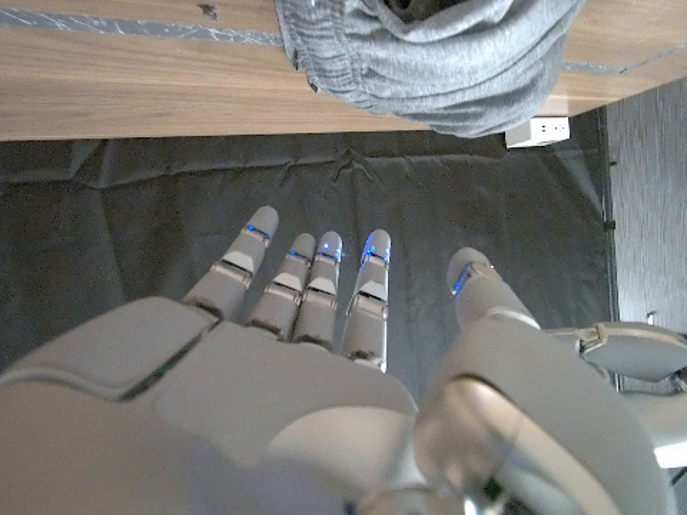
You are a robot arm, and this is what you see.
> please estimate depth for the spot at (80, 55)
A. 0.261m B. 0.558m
A.
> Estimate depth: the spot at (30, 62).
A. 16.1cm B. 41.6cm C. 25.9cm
C.
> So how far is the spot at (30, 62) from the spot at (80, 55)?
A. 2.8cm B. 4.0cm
B.
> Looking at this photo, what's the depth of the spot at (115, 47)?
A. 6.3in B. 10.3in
B.
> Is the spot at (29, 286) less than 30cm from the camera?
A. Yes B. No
B.
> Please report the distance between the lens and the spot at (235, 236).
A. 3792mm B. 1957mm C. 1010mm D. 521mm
D.
